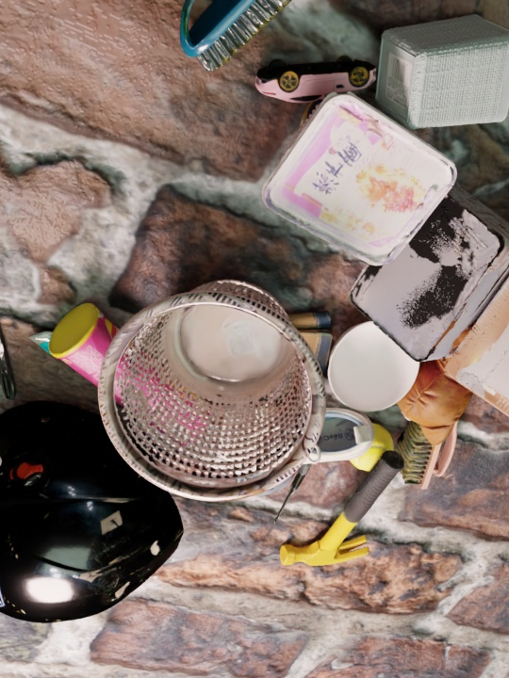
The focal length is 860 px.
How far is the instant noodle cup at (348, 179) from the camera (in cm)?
87.5
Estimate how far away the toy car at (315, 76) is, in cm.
86.2
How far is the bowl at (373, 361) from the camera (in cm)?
108.1
